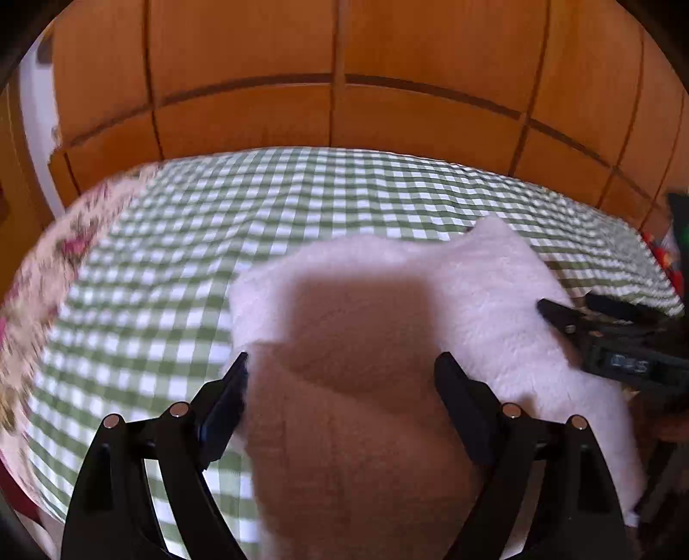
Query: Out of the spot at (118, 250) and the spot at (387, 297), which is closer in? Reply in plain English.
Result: The nearer to the camera, of the spot at (118, 250) and the spot at (387, 297), is the spot at (387, 297).
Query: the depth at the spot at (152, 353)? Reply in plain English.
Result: The distance from the camera to the spot at (152, 353) is 16.5 cm.
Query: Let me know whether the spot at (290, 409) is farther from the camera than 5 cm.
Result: yes
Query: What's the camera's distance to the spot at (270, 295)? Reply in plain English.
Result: The spot at (270, 295) lies at roughly 15.3 cm from the camera.
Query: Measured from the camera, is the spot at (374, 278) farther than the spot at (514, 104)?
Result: no
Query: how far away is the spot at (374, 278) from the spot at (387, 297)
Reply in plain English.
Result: A straight line from the spot at (387, 297) to the spot at (374, 278) would be 1.6 cm long.
